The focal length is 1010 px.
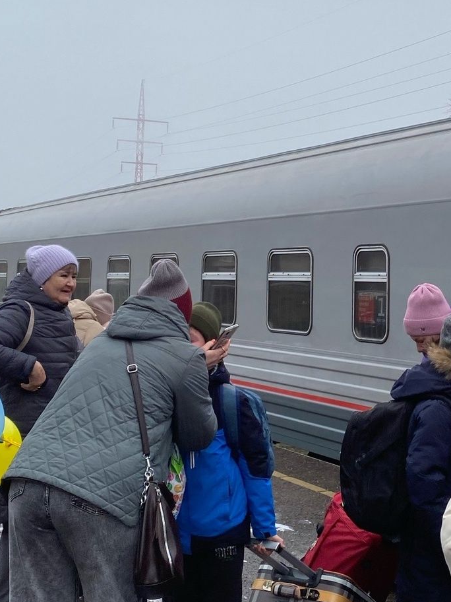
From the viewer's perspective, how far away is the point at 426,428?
3924 millimetres

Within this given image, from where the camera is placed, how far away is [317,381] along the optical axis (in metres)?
9.93

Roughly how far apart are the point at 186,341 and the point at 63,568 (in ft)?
3.05

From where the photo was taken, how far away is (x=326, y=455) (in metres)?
10.1

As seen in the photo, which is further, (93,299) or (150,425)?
(93,299)

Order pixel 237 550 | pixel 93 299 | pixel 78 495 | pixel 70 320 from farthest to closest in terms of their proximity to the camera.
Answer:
pixel 93 299 > pixel 70 320 > pixel 237 550 > pixel 78 495

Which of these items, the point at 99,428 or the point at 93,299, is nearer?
the point at 99,428

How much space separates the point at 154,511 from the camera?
3697 mm

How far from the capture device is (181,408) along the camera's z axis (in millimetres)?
3965

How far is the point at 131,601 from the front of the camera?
3794 millimetres

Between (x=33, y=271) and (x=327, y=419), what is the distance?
464 centimetres

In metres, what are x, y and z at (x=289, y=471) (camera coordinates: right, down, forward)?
(0.65, 1.69, 10.34)

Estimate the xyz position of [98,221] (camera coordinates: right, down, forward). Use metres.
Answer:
(-1.88, -1.20, 15.23)

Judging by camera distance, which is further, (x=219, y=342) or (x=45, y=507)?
(x=219, y=342)

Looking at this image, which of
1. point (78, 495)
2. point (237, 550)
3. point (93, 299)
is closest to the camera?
point (78, 495)

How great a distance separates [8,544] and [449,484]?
1.79m

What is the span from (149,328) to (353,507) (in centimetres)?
110

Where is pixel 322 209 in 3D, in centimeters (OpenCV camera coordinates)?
(98, -92, 1006)

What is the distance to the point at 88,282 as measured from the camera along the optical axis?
603 inches

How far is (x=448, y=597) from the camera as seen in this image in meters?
4.01

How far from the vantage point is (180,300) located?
14.2 ft

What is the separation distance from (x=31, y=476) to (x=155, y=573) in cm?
55

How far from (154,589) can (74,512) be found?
0.48 meters
